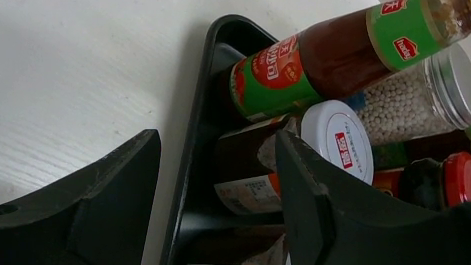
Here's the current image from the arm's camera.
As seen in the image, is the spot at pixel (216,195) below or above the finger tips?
Below.
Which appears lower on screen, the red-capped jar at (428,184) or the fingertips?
The red-capped jar at (428,184).
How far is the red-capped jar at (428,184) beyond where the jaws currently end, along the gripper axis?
~3.1cm.
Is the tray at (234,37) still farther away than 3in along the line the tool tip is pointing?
Yes.
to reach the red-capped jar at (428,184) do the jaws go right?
Yes.
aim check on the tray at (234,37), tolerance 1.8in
No.
